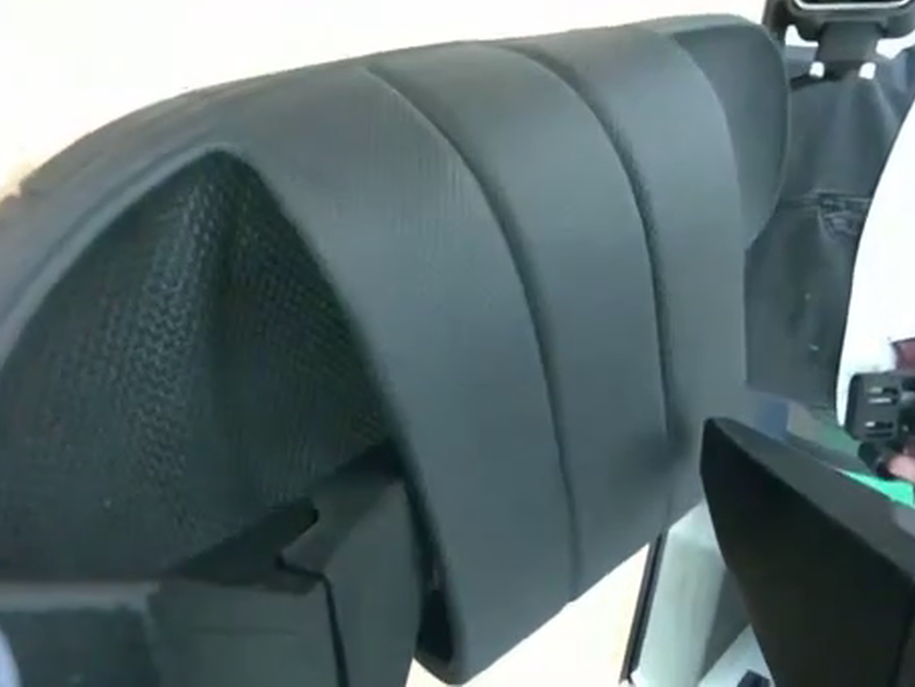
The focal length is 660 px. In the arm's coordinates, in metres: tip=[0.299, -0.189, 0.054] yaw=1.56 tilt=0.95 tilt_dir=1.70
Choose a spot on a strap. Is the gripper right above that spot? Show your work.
Strap: at (532, 263)
Where the gripper would land: (577, 443)
Gap right in the image ≈ -0.015 m
Gap up in the image ≈ 0.032 m
Image right, in the arm's axes = (cos(yaw), sin(yaw)) = (cos(1.56), sin(1.56)) = (0.011, 1.000)
Image up, in the arm's axes = (-sin(yaw), cos(yaw)) = (-1.000, 0.011)
Move = gap right × image right + gap up × image up = -0.015 × (0.011, 1.000) + 0.032 × (-1.000, 0.011) = (-0.032, -0.015) m
New position = tip + move = (0.299, -0.189) + (-0.032, -0.015) = (0.267, -0.204) m
Distance to move = √((-0.032)² + (-0.015)²) = 0.035 m
Lined up (within 0.02 m)? 0.035 ≥ 0.02, so no
